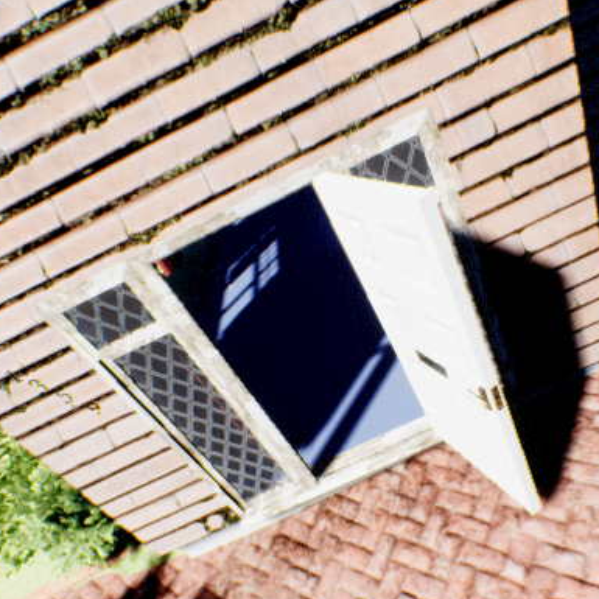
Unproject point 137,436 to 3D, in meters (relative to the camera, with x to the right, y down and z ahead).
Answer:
(-1.13, 1.00, 3.65)

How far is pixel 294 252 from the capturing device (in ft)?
28.4

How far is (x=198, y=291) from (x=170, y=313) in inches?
241

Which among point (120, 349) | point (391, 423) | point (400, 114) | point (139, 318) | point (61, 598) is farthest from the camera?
point (61, 598)

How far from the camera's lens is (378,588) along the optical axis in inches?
127

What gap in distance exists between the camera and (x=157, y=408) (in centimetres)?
361

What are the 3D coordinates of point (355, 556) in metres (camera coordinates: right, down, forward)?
(0.42, 1.96, 3.54)

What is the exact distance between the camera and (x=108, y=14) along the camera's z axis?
259cm

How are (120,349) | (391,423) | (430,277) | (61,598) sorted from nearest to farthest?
(430,277) < (120,349) < (391,423) < (61,598)

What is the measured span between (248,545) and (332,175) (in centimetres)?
322

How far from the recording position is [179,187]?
9.60 ft

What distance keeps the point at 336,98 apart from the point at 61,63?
1.28 m

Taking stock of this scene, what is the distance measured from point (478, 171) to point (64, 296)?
2519mm

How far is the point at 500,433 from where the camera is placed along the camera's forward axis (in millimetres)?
2550

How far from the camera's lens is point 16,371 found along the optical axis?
337 cm

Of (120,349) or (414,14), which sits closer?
(414,14)

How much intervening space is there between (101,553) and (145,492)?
46.8 inches

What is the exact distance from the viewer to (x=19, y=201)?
293 centimetres

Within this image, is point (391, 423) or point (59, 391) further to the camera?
point (391, 423)

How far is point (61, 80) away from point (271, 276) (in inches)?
223

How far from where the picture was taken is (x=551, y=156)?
115 inches

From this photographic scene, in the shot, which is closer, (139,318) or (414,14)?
(414,14)

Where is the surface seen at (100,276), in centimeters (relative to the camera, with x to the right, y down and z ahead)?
(-111, -10, 311)
